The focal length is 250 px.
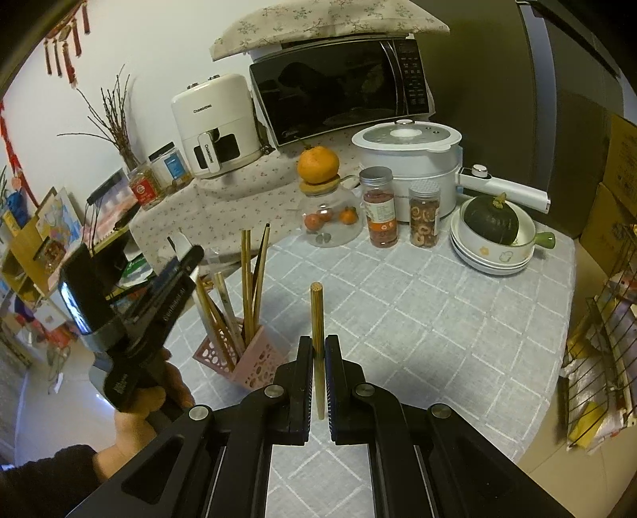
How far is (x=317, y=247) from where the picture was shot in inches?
20.31

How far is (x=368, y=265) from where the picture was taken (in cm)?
44.3

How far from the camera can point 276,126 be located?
0.516 meters

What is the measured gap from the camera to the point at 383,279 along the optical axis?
411mm

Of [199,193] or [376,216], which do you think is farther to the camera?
[199,193]

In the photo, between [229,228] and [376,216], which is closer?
[376,216]

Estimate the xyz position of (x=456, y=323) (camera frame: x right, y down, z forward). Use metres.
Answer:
(0.201, 0.063, 0.318)

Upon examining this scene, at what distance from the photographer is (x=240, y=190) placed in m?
0.651

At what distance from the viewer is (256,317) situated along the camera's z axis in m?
0.269

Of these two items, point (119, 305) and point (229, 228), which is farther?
point (119, 305)

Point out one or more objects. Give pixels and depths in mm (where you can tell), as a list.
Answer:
- round wooden chopstick (317,319)
- pink perforated plastic holder (255,365): 278 mm

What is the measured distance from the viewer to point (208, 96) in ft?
1.509

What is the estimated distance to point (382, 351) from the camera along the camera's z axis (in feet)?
1.066

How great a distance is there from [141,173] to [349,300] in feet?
2.351

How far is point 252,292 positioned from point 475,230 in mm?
337

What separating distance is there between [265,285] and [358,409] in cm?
42.1

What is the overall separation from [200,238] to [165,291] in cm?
63.0

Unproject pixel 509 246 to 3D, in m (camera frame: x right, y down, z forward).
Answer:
(0.288, -0.051, 0.290)
